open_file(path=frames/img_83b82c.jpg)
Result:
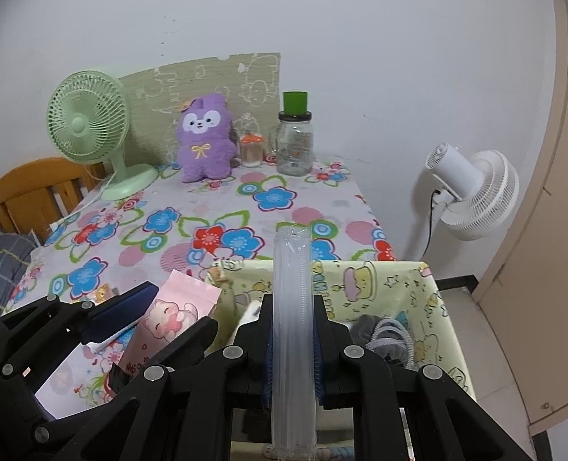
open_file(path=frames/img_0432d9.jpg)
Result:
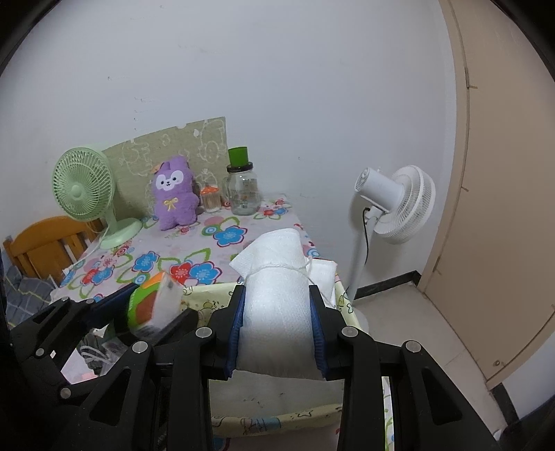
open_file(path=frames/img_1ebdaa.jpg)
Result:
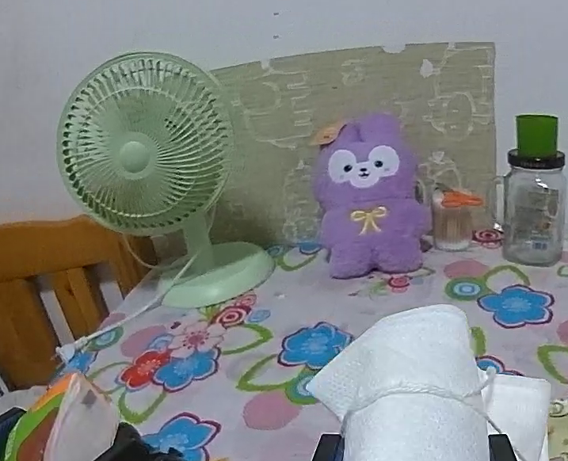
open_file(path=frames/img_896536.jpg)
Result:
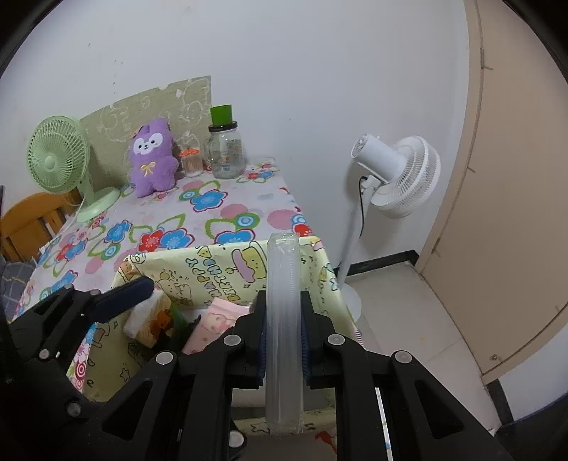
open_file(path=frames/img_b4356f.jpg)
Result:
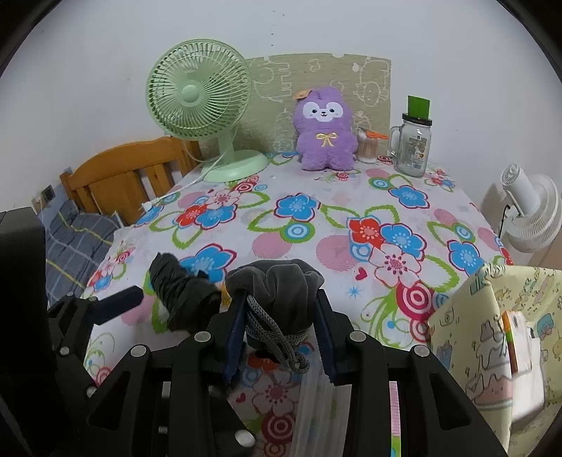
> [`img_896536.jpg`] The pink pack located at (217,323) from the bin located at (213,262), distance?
It comes to 2.2 inches.
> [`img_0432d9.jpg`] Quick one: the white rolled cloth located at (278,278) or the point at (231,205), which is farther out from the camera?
The point at (231,205), it's more distant.
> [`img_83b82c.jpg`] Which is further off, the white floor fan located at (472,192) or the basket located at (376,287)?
Looks like the white floor fan.
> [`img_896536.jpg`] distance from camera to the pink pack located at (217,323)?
Looks like 7.3 inches.
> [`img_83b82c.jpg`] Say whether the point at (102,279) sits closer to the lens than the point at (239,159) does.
Yes.
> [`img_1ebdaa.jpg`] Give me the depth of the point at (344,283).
The point at (344,283) sits about 23.6 inches away.
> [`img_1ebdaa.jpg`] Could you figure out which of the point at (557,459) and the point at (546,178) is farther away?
The point at (546,178) is more distant.
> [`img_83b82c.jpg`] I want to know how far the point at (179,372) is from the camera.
Roughly 2.7 inches.
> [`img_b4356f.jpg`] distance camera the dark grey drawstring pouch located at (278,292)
I'd say 4.3 inches.
